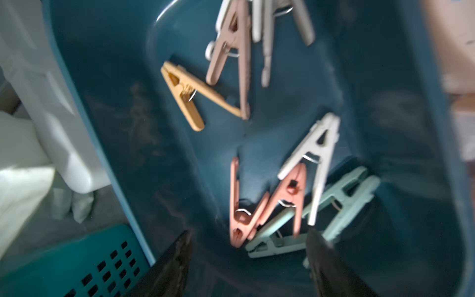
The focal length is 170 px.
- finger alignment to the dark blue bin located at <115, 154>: 84 mm to the left, then 35 mm up.
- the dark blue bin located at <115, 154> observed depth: 107 mm.
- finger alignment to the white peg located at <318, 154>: 50 mm to the right, then 30 mm up.
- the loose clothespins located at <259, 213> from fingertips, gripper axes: 11 mm to the right, then 24 mm down, then 39 mm forward.
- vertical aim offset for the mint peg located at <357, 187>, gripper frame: 10 mm up.
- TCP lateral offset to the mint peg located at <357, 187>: 78 mm to the right.
